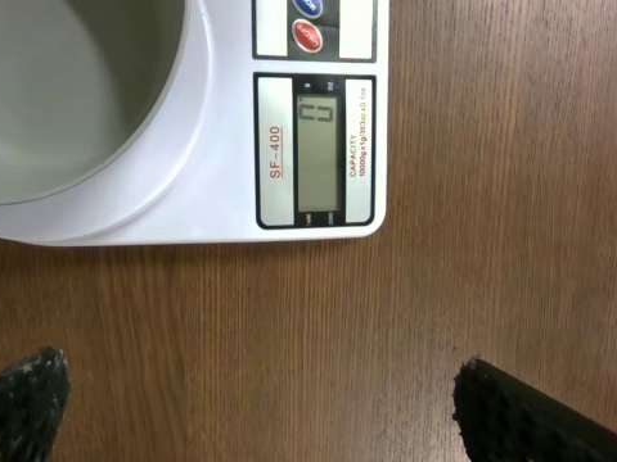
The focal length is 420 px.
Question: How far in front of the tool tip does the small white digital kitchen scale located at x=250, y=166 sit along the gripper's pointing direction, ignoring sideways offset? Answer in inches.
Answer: Around 4.2 in.

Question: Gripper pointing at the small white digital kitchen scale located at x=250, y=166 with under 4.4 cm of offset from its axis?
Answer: Yep.

